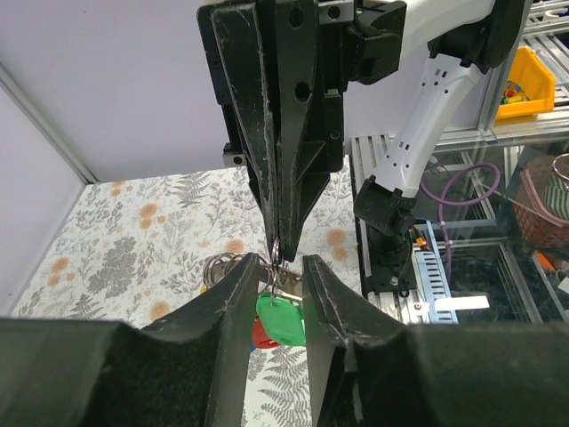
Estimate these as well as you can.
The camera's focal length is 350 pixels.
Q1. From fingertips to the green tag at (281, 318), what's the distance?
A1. About 3.2 centimetres.

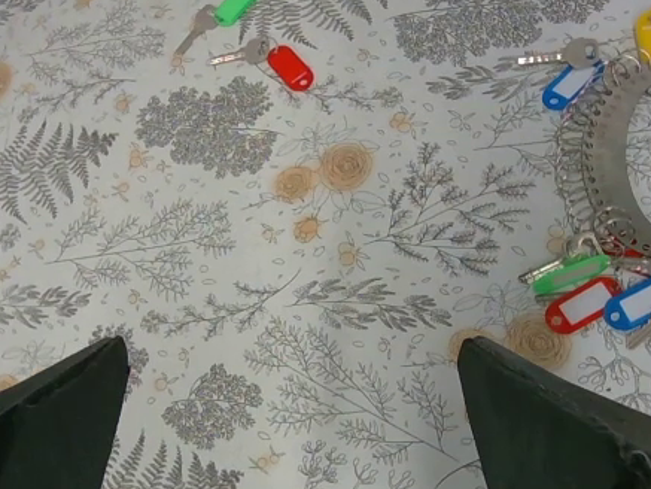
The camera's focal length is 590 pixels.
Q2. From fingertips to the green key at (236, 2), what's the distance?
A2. About 43.3 centimetres.

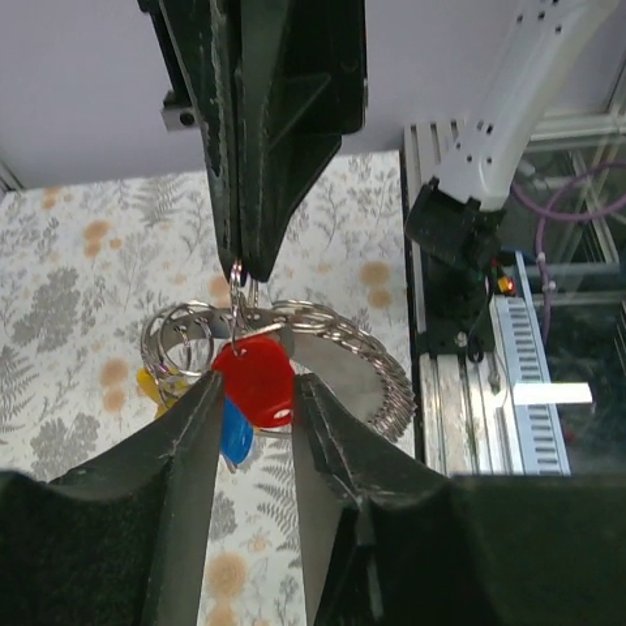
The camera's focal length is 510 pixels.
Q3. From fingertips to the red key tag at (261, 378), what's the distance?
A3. About 0.6 centimetres.

